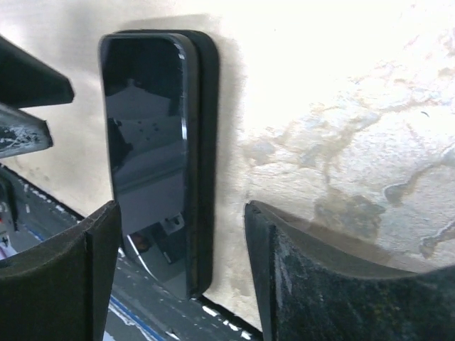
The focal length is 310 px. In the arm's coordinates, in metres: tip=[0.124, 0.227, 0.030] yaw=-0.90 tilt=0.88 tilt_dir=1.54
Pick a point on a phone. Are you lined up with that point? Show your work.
Phone: pixel (161, 113)
Where the gripper would land if lowered straight down: (191, 202)
Gap right in the picture ≈ -0.017 m
Gap up in the picture ≈ 0.043 m
Picture right, in the arm's axes = (cos(yaw), sin(yaw)) = (cos(-0.90), sin(-0.90)) = (0.622, -0.783)
Picture up, in the arm's axes = (-sin(yaw), cos(yaw)) = (0.783, 0.622)
Move = gap right * picture right + gap up * picture up = -0.017 * (0.622, -0.783) + 0.043 * (0.783, 0.622) = (0.023, 0.040) m
New position = tip + move = (0.124, 0.227) + (0.023, 0.040) = (0.147, 0.267) m
Distance to move = sqrt(0.023^2 + 0.040^2) = 0.046 m
Lined up (within 0.02 m)? 0.046 >= 0.02, so no
